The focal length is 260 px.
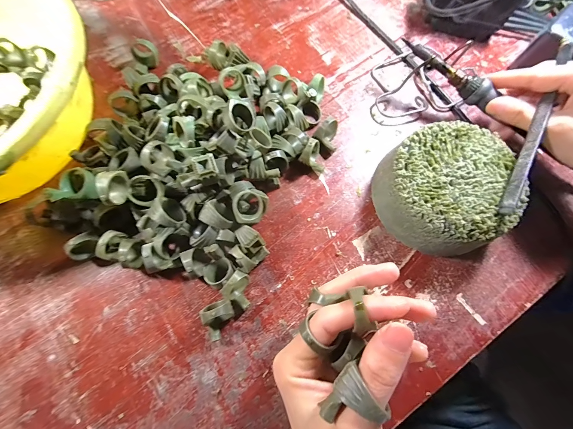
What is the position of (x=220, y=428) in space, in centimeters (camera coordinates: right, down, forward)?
(-4.7, 15.2, 18.6)

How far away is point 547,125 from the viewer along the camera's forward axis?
19.8 cm

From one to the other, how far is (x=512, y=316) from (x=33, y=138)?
0.374m

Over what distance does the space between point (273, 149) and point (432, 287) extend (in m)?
0.178

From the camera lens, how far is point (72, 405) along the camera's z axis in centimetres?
18.7

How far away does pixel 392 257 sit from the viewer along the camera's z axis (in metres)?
0.226

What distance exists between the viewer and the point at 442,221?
0.193 m

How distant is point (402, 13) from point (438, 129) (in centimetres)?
19.3

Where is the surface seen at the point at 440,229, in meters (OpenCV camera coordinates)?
(0.114, 0.011, 0.194)

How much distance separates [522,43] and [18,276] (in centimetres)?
54.9

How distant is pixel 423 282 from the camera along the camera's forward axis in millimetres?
221

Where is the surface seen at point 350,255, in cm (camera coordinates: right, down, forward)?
(5.5, 3.6, 22.5)

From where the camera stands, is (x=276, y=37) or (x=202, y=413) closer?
(x=202, y=413)

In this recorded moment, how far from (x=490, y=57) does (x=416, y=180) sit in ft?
0.710

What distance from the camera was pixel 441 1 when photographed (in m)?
0.280

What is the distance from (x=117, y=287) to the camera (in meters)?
0.212

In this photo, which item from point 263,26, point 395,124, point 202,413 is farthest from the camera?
point 263,26

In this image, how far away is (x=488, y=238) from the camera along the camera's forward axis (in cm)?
19.2

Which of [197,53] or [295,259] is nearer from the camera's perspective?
[295,259]

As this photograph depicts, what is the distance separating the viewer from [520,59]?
27.1 centimetres

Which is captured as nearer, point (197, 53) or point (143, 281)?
point (143, 281)

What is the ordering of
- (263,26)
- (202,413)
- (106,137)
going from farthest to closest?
(263,26) > (106,137) > (202,413)

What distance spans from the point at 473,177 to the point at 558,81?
0.305ft
